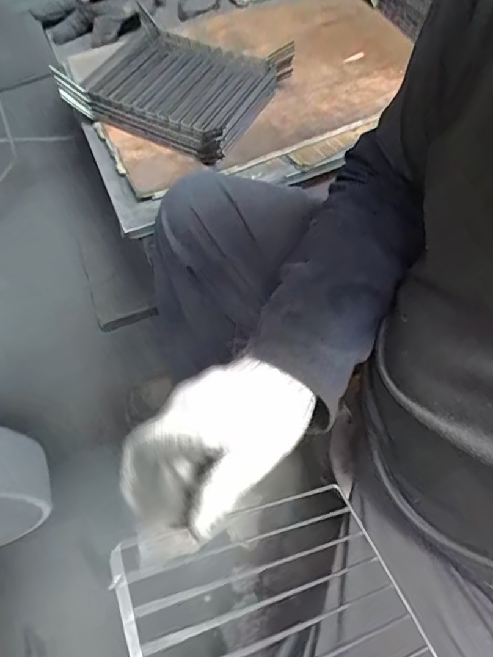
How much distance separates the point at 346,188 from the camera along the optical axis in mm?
435

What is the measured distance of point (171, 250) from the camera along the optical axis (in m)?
0.645

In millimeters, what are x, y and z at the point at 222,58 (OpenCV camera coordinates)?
(-39, -438, 763)

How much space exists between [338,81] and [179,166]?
326 mm

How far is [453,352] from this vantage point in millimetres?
326

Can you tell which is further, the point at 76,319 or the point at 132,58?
the point at 76,319

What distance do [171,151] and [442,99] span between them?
0.465m

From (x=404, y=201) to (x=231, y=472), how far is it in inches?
10.87

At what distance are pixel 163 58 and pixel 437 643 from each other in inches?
33.48

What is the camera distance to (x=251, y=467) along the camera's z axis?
0.327 metres

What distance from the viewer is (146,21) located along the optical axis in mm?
867

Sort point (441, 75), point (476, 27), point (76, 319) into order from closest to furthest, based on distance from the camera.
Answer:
point (476, 27) < point (441, 75) < point (76, 319)

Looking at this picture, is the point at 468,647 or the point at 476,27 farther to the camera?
the point at 468,647

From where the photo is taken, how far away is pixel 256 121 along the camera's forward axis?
73.0 centimetres

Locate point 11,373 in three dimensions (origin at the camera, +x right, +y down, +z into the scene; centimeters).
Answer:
(-65.1, 12.4, 133.9)

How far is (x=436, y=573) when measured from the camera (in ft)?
1.511

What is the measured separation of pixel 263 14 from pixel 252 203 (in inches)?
20.59

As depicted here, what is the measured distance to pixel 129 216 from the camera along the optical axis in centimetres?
67.7

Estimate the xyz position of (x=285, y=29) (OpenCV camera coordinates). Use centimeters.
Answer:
(7.5, -57.5, 90.2)

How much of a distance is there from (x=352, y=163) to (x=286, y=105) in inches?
15.48

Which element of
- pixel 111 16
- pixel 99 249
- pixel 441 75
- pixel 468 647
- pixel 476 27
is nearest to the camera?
pixel 476 27

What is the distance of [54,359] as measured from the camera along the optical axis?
1415 mm

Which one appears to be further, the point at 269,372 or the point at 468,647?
the point at 468,647
